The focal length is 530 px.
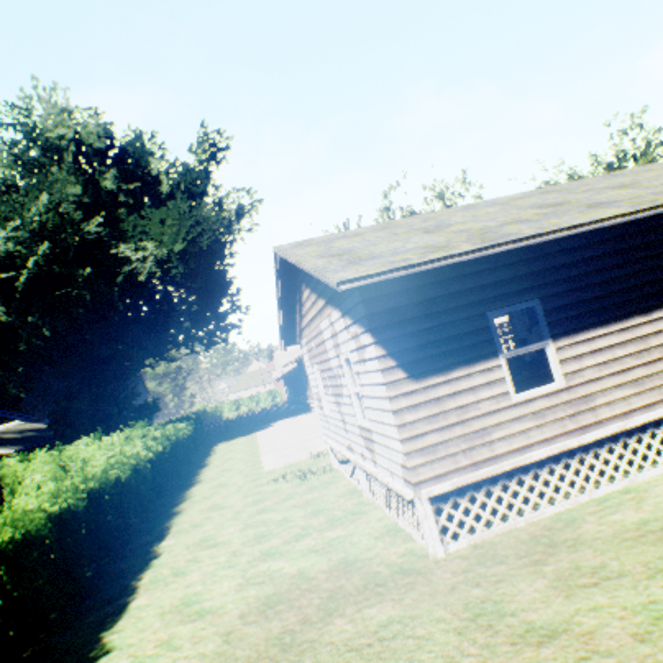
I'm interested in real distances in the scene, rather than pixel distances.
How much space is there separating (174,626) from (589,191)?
12240mm

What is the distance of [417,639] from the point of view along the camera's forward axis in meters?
6.29

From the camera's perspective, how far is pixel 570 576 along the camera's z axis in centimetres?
667

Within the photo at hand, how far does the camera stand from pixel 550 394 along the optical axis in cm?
900

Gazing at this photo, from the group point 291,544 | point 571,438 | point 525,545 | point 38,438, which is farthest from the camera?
point 38,438

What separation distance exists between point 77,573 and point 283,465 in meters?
10.7

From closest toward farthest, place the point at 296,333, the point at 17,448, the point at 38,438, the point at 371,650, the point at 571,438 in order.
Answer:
1. the point at 371,650
2. the point at 571,438
3. the point at 296,333
4. the point at 17,448
5. the point at 38,438

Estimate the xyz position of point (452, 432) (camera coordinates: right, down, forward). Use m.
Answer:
(2.01, 1.66, 8.66)

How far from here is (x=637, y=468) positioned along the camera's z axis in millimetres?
9782

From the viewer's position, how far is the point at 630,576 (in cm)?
627

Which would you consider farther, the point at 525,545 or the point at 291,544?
the point at 291,544

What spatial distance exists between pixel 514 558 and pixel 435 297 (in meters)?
4.16

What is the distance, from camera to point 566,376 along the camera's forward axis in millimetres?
9087

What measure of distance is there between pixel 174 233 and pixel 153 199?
37.1ft

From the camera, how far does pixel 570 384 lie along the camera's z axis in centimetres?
908

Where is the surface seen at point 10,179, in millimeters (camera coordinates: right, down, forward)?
(-23255, -11064, 38706)

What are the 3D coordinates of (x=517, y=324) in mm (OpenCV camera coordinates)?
(7153, -289, 19852)

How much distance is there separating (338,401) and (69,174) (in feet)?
110

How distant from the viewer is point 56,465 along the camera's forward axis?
26382 mm

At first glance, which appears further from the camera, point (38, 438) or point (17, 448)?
point (38, 438)

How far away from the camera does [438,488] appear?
331 inches

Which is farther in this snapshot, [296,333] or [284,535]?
[296,333]

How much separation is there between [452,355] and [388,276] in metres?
2.15
